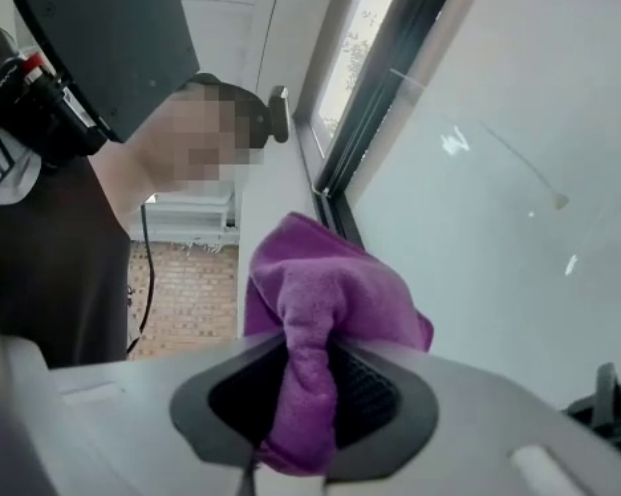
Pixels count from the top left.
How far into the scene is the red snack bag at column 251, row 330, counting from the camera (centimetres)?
I'd need a view that shows the red snack bag, and this one doesn't.
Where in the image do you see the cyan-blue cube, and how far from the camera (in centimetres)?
I can't tell, because I don't see any cyan-blue cube.
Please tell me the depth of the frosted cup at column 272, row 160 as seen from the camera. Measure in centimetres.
This image doesn't seem to have a frosted cup in it.
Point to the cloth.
column 315, row 305
